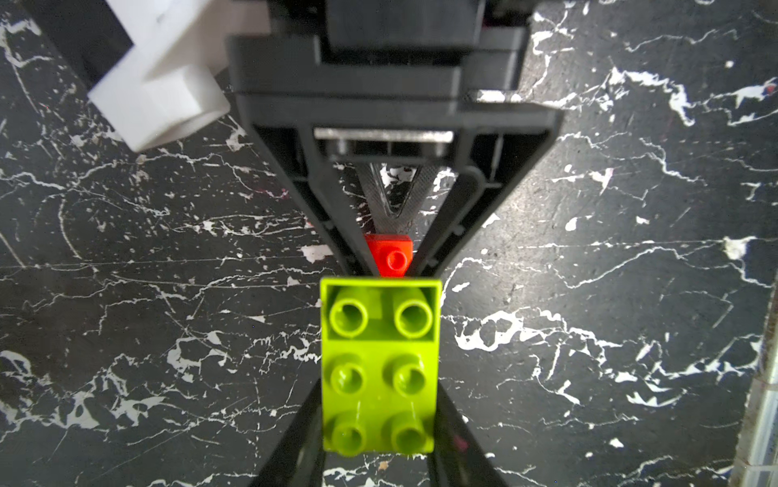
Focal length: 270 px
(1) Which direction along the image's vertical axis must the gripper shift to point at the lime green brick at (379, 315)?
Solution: up
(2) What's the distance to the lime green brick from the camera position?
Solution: 8.3 cm
